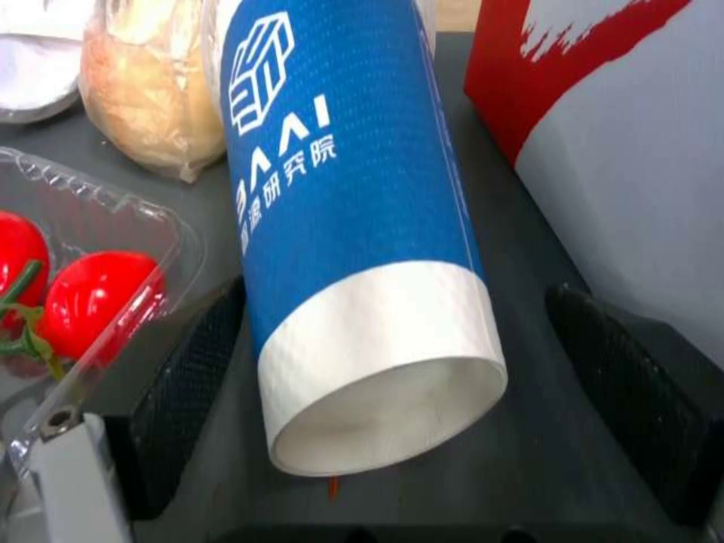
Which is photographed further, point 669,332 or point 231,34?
point 231,34

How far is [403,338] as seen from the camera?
0.211ft

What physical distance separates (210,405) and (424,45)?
98 millimetres

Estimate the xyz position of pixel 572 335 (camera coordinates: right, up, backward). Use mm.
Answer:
(62, -14, -107)

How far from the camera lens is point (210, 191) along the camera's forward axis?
0.176 m

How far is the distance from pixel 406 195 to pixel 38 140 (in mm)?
213

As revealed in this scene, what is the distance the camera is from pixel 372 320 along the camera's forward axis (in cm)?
6.5

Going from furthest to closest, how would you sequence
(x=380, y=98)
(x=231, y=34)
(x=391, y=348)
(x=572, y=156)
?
(x=572, y=156) → (x=231, y=34) → (x=380, y=98) → (x=391, y=348)

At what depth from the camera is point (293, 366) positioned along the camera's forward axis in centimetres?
6.8

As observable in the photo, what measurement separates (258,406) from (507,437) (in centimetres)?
8.1

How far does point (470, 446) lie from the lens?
114mm

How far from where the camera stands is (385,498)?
10.5 centimetres

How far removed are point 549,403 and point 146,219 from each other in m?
0.148

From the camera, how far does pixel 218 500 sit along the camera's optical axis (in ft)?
0.338

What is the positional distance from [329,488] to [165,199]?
0.421ft

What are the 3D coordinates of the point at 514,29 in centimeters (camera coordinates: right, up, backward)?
(6.9, 8.3, -16.5)

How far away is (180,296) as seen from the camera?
132 mm

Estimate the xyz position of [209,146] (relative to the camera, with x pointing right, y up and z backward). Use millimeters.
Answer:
(-74, 46, -176)

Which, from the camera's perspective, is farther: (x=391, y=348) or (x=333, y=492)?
(x=333, y=492)

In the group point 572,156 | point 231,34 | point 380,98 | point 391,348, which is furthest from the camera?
point 572,156

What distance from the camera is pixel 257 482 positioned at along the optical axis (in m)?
0.106
